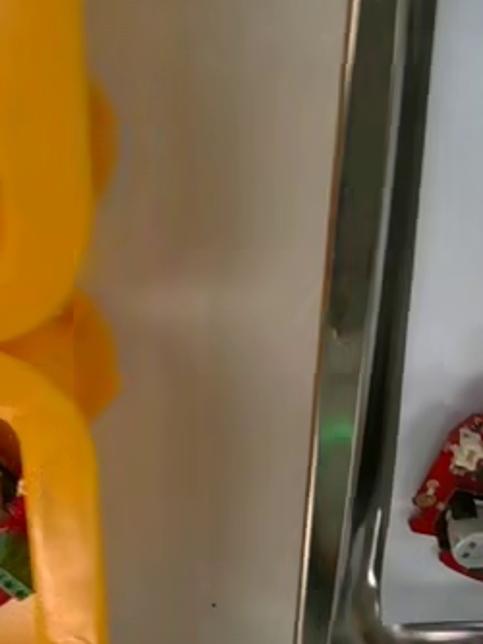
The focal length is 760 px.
Distance, point <275, 360> to point <174, 424>?
1) 1.5 inches
2) 2.2 inches
Answer: 1
Camera distance of the metal tray seen at <348, 335>?
1) 3.8 inches
2) 7.4 inches
3) 14.6 inches
Answer: 2
From this vantage point, how far off is point <275, 360>?
1) 75.8 inches
2) 18.3 inches
3) 37.2 inches
4) 9.0 inches
Answer: 4
What's the range from the camera to point <377, 517>?
1) 9.5 inches
2) 14.6 inches
Answer: 1
How far into the scene is point <149, 588>, counting from the camera?
1) 10.3 inches
2) 2.1 inches
3) 3.6 inches
4) 6.1 inches
Answer: 1
Can you tell how far point <284, 602> is from the camera?
1) 10.4 inches
2) 5.8 inches
3) 3.3 inches
Answer: 1
